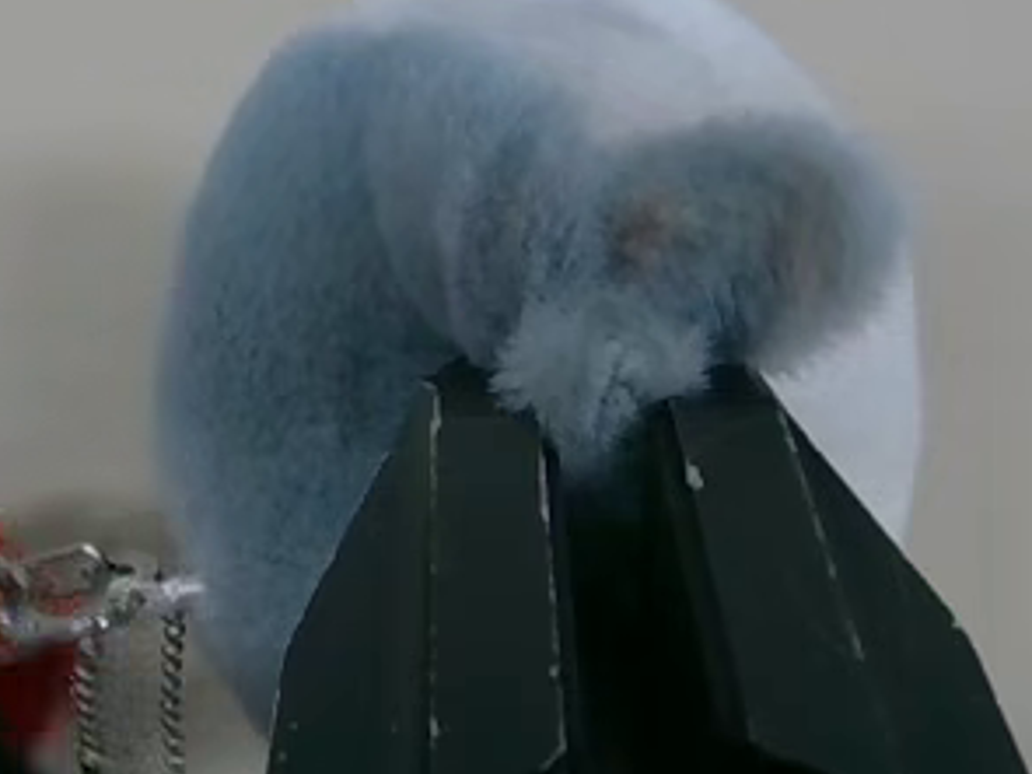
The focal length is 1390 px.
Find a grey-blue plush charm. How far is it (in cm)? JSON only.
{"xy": [543, 166], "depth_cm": 8.5}
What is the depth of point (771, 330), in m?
0.084
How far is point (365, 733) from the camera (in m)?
0.062
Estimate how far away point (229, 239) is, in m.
0.107
